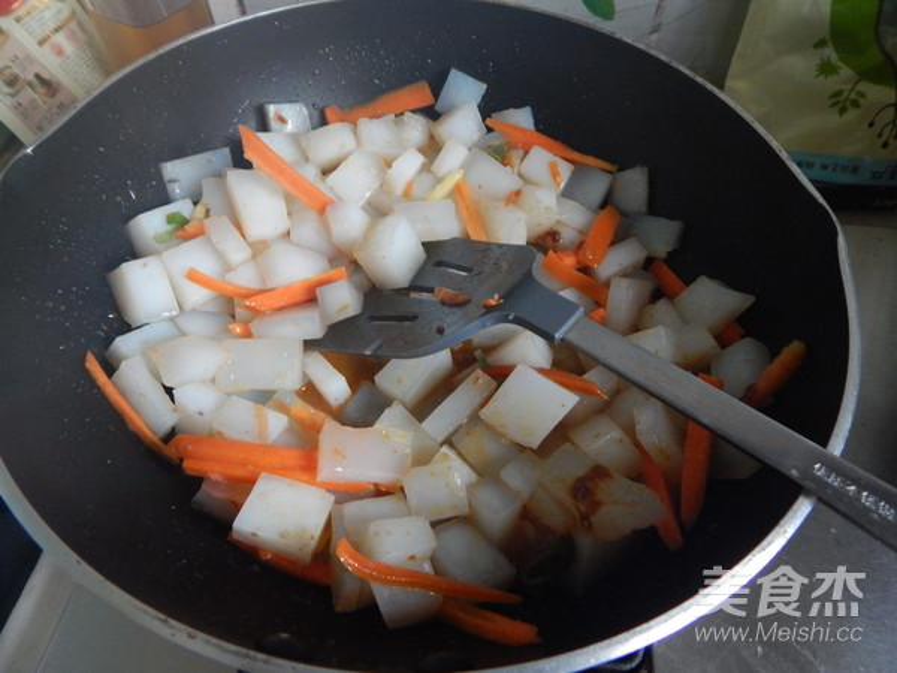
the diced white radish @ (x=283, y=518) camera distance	28.1 cm
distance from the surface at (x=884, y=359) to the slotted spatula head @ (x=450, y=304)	16.1 cm
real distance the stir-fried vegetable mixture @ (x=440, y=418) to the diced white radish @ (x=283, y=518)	5.4 cm
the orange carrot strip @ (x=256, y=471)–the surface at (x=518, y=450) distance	7.5 cm
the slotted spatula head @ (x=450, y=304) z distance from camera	30.4 cm
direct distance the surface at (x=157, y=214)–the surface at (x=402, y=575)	14.2 cm
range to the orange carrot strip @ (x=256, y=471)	29.1 cm
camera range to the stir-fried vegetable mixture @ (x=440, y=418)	30.4 cm
